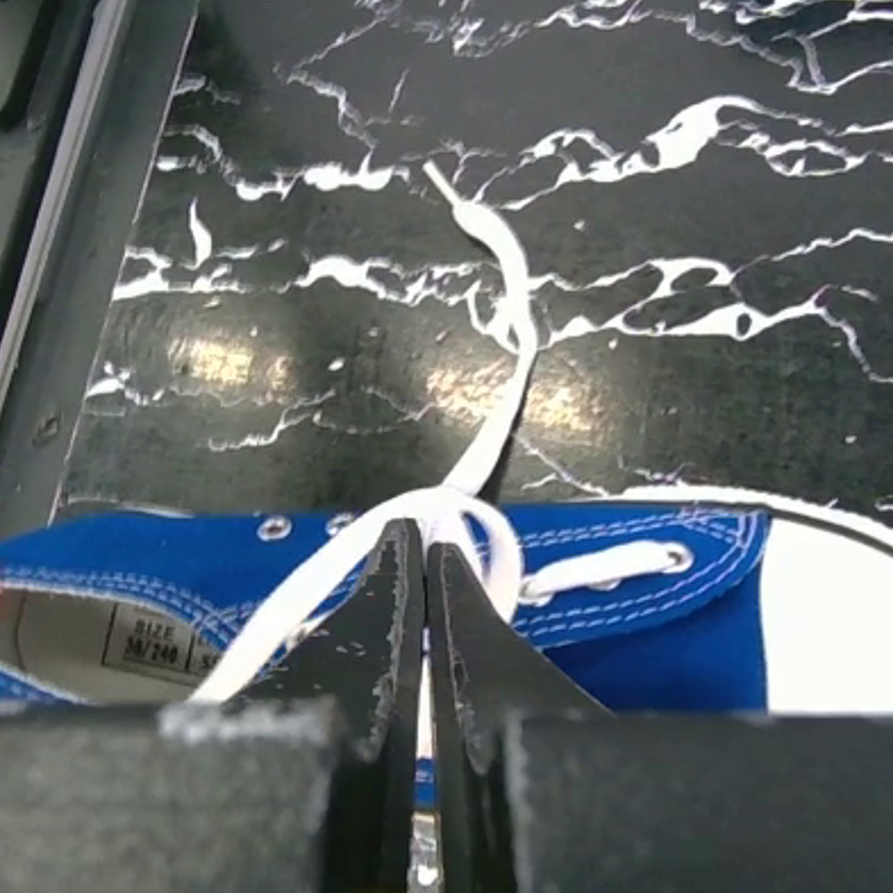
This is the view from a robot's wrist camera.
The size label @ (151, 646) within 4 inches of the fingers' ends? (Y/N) N.
